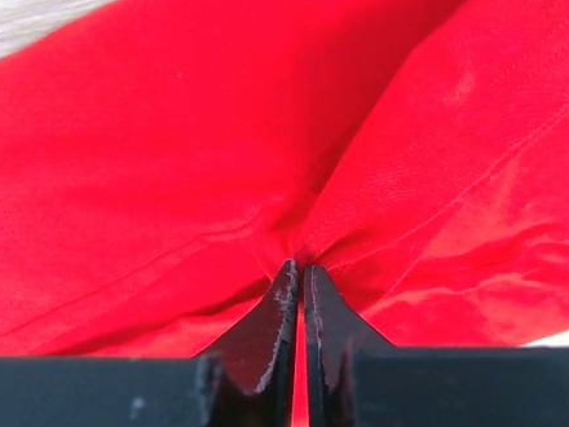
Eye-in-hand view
Pick the farther one: the point at x=217, y=238 or the red cloth near x=444, y=144.
point at x=217, y=238

From where this photo was taken, how far away is the point at x=453, y=294 (meters)?
0.254

How far is the point at x=100, y=353 from where the picture was taken (meters)?
0.271

What's the z-distance of the point at x=182, y=124 from the camera (meters)?
0.228

Find which of the point at x=414, y=338 and the point at x=343, y=45 lies farther from the camera.
point at x=414, y=338

Range to the point at x=49, y=142 (meters)?
0.231

